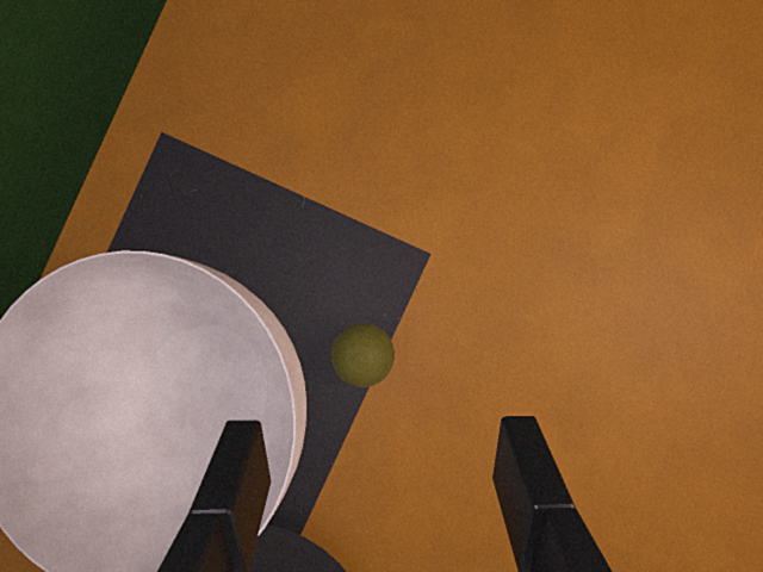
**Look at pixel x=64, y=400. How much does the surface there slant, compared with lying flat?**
58 degrees

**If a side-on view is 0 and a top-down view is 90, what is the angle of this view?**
85 degrees

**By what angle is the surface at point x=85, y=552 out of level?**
85 degrees

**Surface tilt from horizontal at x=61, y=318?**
76 degrees

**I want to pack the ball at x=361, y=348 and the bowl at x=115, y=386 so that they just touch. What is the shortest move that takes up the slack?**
1.2 inches

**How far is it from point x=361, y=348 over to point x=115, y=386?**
9.7 inches

